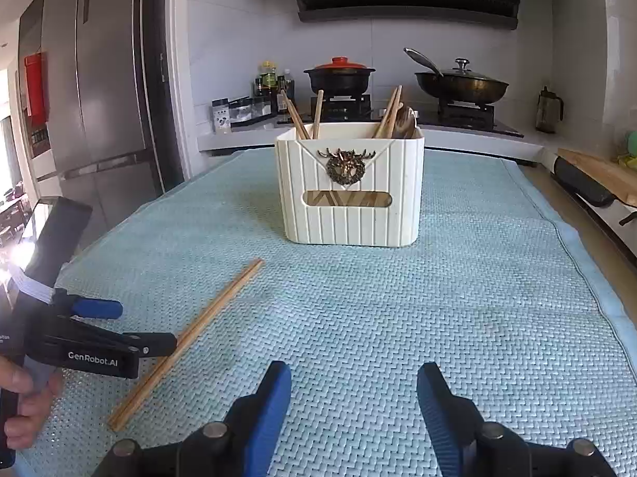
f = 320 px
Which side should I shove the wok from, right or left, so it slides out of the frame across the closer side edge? Left.
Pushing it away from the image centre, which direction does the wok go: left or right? Right.
